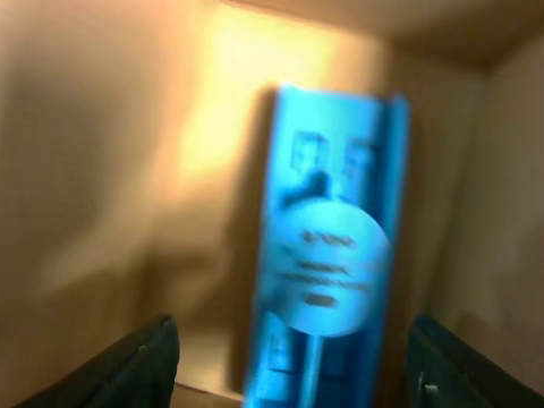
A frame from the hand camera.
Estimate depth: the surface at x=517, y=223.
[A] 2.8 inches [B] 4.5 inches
[B] 4.5 inches
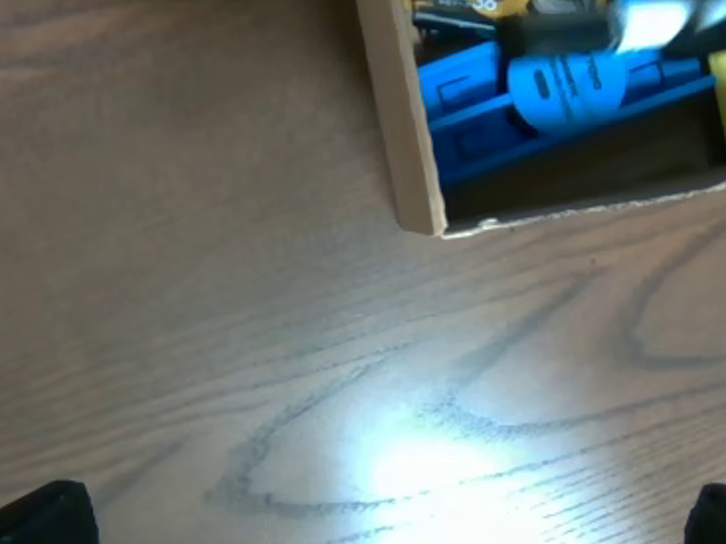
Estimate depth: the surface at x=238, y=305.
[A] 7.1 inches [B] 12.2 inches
[B] 12.2 inches
